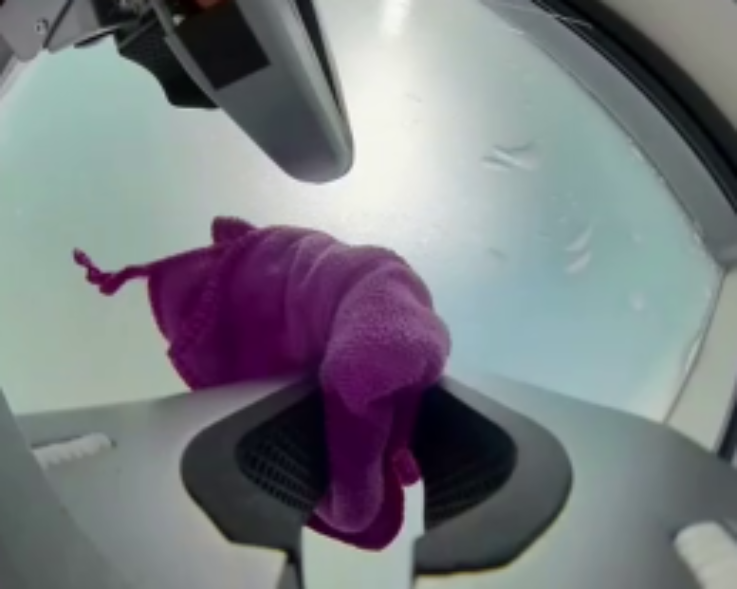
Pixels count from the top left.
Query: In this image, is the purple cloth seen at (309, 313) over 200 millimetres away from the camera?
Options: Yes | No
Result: No
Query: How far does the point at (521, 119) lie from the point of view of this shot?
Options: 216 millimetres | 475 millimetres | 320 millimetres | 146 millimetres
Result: 216 millimetres
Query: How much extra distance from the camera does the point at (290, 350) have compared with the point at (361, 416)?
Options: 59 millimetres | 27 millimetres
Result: 27 millimetres
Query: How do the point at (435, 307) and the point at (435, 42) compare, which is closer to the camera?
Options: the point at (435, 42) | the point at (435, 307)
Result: the point at (435, 307)
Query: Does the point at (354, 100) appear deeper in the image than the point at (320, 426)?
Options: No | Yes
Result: Yes
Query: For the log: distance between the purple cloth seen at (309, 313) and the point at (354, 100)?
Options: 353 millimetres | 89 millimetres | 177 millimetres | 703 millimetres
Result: 177 millimetres
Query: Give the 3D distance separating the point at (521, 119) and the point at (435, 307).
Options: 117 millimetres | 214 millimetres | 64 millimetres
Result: 214 millimetres
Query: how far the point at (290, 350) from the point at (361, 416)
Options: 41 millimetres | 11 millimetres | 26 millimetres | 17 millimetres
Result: 41 millimetres
